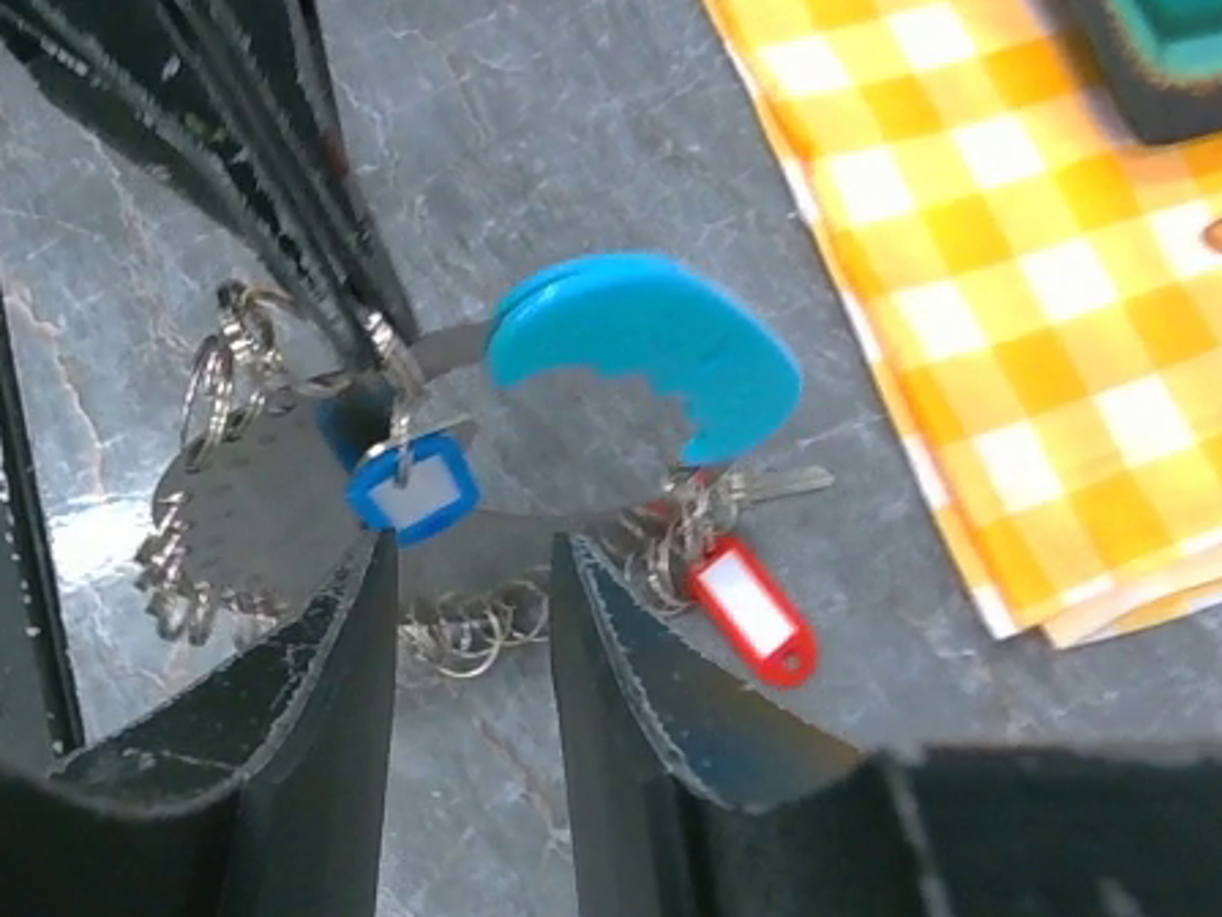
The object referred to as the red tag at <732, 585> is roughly 4.6cm long.
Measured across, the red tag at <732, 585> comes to 2.0cm.
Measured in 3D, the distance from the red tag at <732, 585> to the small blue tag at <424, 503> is 14.3cm.
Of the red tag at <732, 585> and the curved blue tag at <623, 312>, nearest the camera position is the curved blue tag.
